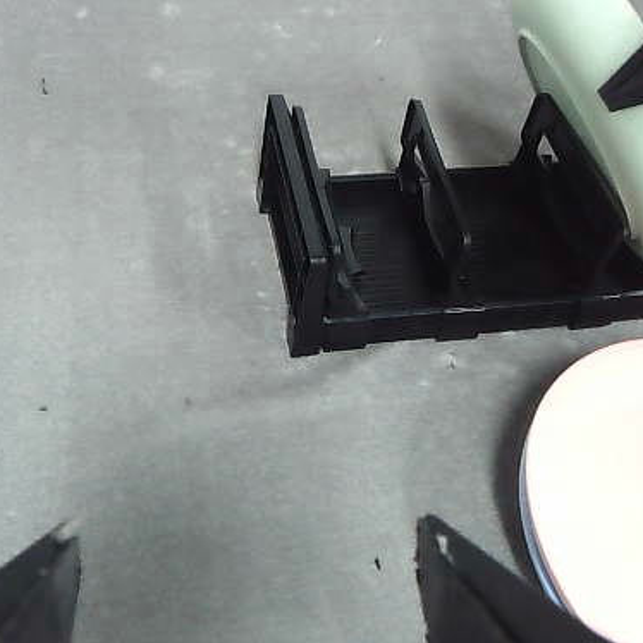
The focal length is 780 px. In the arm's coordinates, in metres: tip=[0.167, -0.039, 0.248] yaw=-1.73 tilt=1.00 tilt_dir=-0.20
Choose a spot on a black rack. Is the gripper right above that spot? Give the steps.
Black rack: pixel (418, 251)
Going straight down, the gripper lands: below the image
Error right in the image ≈ 0.109 m
Error up in the image ≈ 0.272 m
Image right, in the arm's axes = (cos(yaw), sin(yaw)) = (cos(-1.73), sin(-1.73)) = (-0.159, -0.987)
Image up, in the arm's axes = (-sin(yaw), cos(yaw)) = (0.987, -0.159)
Move = error right × image right + error up × image up = 0.109 × (-0.159, -0.987) + 0.272 × (0.987, -0.159) = (0.251, -0.151) m
New position = tip + move = (0.167, -0.039) + (0.251, -0.151) = (0.418, -0.190) m
Length of the move = √(0.251² + (-0.151)²) = 0.293 m
Lined up (within 0.02 m)? 0.293 ≥ 0.02, so no
